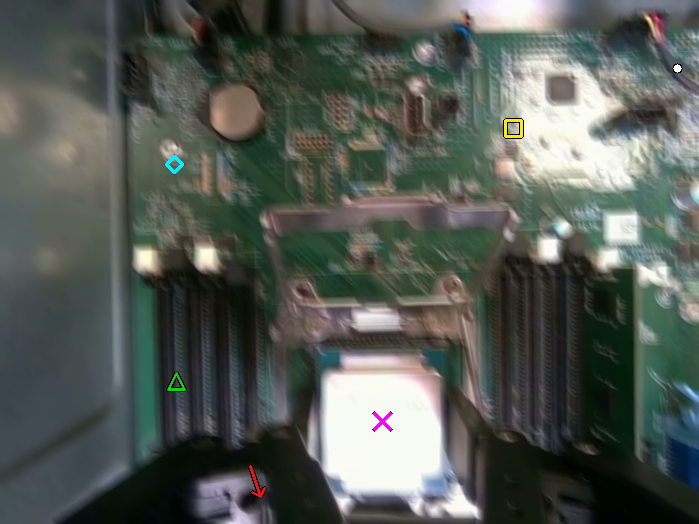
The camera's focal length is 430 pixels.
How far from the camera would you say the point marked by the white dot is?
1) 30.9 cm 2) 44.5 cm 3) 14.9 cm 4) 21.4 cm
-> 3) 14.9 cm
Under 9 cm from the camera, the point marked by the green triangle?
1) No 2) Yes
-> 1) No
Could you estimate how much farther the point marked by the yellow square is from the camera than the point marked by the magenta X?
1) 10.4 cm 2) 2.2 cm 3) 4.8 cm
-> 2) 2.2 cm
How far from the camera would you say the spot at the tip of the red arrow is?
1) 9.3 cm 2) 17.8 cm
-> 1) 9.3 cm
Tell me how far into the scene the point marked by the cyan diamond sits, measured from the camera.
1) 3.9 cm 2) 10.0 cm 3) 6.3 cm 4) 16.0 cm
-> 4) 16.0 cm
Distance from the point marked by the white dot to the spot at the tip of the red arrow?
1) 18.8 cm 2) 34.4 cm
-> 1) 18.8 cm
